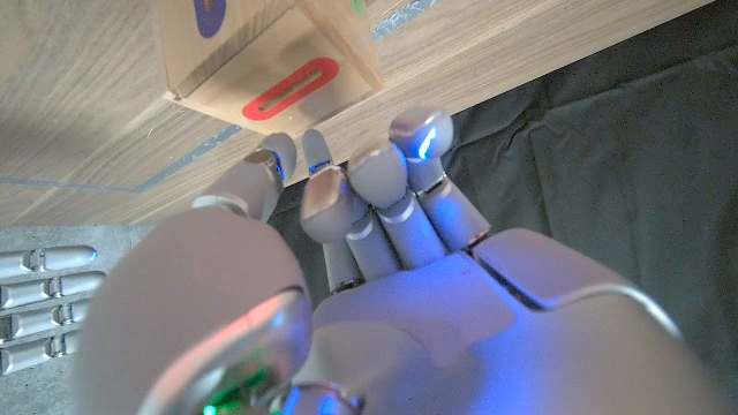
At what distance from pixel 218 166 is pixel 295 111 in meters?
0.329

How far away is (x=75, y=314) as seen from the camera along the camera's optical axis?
0.662 feet

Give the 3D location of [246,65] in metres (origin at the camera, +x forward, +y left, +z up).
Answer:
(0.122, 0.056, 0.065)

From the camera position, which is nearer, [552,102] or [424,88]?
[424,88]

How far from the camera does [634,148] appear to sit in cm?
38.3

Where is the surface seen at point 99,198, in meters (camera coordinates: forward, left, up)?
(0.434, 0.446, 0.023)

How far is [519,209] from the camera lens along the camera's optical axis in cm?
44.2

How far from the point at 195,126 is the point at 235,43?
254mm

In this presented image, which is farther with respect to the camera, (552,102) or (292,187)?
(292,187)

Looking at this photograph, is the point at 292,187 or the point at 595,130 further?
the point at 292,187

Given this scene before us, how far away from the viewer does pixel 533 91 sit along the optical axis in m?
0.428

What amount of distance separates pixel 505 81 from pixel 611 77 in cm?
15.8

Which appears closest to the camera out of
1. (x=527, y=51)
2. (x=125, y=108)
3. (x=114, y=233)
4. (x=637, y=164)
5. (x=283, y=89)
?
(x=283, y=89)

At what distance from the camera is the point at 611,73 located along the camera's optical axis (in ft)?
1.270

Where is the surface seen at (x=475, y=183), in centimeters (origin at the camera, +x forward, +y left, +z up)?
(46.9, -20.6, 5.0)

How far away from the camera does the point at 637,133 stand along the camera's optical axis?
38.1cm

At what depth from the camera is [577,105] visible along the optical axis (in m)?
0.406

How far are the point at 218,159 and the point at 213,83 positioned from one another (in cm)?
32.0

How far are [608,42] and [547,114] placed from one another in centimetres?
10.4

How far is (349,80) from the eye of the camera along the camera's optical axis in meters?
0.152

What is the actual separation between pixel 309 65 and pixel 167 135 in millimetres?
284

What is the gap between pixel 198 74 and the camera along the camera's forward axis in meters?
0.120

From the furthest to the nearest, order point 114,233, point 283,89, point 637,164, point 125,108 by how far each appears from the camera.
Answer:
point 114,233 → point 637,164 → point 125,108 → point 283,89
